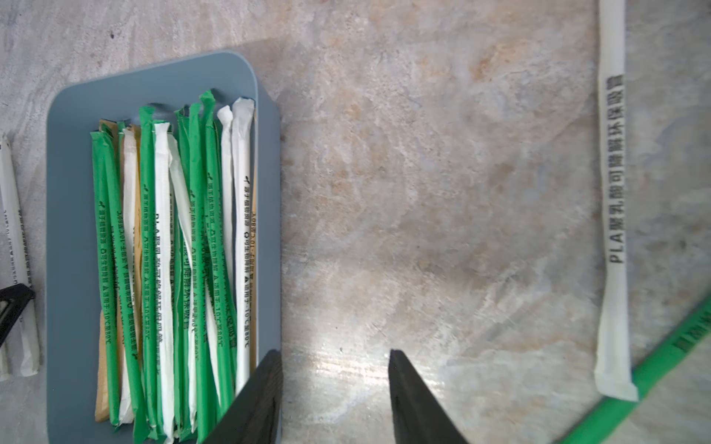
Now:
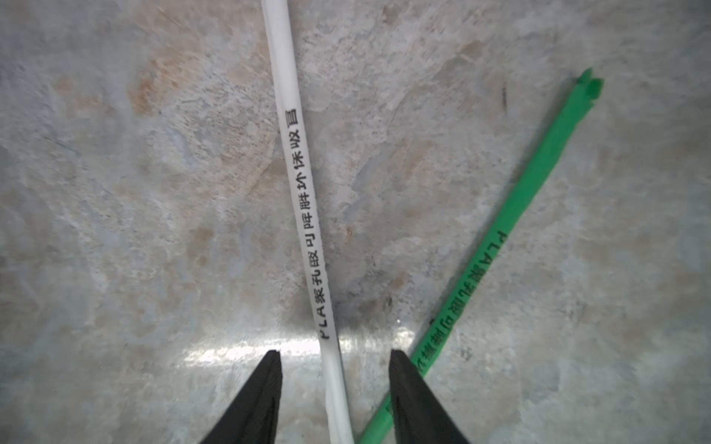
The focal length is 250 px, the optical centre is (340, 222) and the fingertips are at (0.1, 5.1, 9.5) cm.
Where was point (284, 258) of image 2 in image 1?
[576, 194]
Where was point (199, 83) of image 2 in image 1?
[527, 60]
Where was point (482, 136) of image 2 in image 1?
out of view
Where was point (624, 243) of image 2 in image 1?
out of view
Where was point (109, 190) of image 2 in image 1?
[436, 131]
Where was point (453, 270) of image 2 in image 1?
out of view
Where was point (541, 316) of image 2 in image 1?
out of view
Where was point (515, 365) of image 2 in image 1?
out of view
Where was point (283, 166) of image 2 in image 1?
[590, 120]
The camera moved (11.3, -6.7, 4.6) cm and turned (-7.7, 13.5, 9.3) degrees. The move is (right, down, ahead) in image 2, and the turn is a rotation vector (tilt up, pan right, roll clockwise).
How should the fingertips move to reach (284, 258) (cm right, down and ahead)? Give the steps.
Same point in image 1: (576, 194)
Lens distortion: small
With the camera's turn undone = (576, 194) rotated by (7.7, -13.5, -9.3) degrees = (480, 138)
Parallax in x = 480 − 284 = 196 px
Pixels from centre = 480 − 340 = 140 px
Depth = (focal length × move right − pixels from centre × move ahead) ÷ parallax = (250 × 11.3 − 140 × 4.6) ÷ 196 = (2825 − 644) ÷ 196 = 2181 ÷ 196 = 11.1 cm
Right of the camera = (x − centre x) × depth ÷ focal length = (284 − 340) × 11.1 ÷ 250 = -2.5 cm
Down from the camera = (y − centre y) × depth ÷ focal length = (258 − 222) × 11.1 ÷ 250 = 1.6 cm
Offset = (right, down, depth) − fingertips = (-2.5, 1.6, 11.1) − (0.1, 5.1, 9.5) = (-2.6, -3.5, 1.6) cm
Between the fingers? no
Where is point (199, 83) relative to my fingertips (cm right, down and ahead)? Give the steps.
Same point in image 1: (527, 60)
Lens distortion: small
With the camera's turn undone = (527, 60) rotated by (7.7, -13.5, -9.3) degrees = (433, 9)
Parallax in x = 433 − 199 = 234 px
Pixels from centre = 433 − 340 = 93 px
Depth = (focal length × move right − pixels from centre × move ahead) ÷ parallax = (250 × 11.3 − 93 × 4.6) ÷ 234 = (2825 − 427.8) ÷ 234 = 2397.2 ÷ 234 = 10.2 cm
Right of the camera ≈ -5.8 cm
Down from the camera ≈ -5.3 cm
Offset = (right, down, depth) − fingertips = (-5.8, -5.3, 10.2) − (0.1, 5.1, 9.5) = (-5.9, -10.4, 0.7) cm
Between the fingers? no
